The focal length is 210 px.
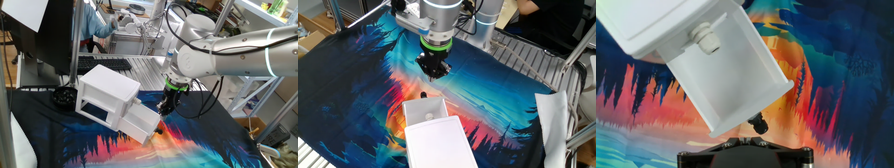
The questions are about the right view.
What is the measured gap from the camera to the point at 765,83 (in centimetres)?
43.7

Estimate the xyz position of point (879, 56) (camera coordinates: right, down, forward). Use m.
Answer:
(0.279, -0.064, 0.444)

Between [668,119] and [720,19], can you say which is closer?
[720,19]

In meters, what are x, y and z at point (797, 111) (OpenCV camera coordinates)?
(0.107, 0.052, 0.442)

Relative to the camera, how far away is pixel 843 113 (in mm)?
444

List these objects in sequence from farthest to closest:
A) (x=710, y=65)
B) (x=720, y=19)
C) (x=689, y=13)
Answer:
(x=710, y=65) > (x=720, y=19) > (x=689, y=13)

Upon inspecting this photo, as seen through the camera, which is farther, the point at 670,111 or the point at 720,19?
the point at 670,111

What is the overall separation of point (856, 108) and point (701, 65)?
0.336 metres

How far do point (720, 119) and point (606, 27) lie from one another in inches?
10.13

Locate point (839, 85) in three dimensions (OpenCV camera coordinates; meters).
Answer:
(0.193, -0.004, 0.442)

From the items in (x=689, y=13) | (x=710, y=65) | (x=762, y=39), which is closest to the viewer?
(x=689, y=13)

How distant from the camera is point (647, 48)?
24.1 cm

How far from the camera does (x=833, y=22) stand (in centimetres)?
43.9

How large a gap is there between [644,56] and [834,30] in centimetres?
36.7

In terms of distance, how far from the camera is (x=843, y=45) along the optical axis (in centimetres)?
44.0

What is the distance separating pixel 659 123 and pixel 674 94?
0.219 feet

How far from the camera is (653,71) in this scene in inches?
17.00

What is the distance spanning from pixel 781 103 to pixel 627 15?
0.315 metres

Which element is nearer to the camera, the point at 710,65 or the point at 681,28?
the point at 681,28

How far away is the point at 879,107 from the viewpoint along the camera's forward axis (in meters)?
0.447

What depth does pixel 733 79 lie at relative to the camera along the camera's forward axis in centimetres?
43.3

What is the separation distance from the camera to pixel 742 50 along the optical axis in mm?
429

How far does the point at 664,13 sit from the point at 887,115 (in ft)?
1.530
